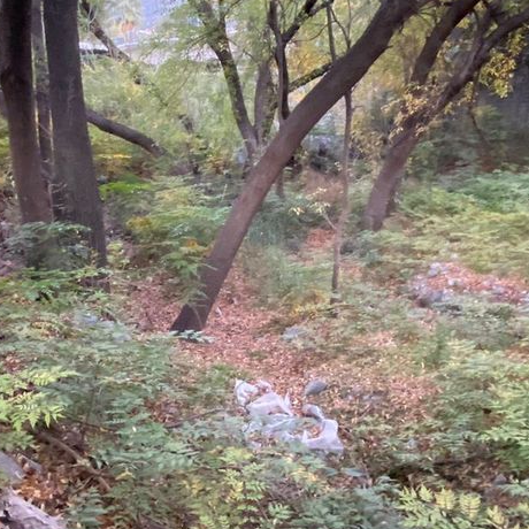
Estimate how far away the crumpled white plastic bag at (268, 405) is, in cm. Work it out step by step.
Opposite edges: (243, 406), (290, 402)
Real size ≈ 36.2 cm
Size in pixels = sqrt((290 - 243)^2 + (406 - 402)^2) = 47 px
Focal length ≈ 630 px
Depth = focal length * real size / size in pixels = 630 * 36.2 / 47 = 485.2 cm
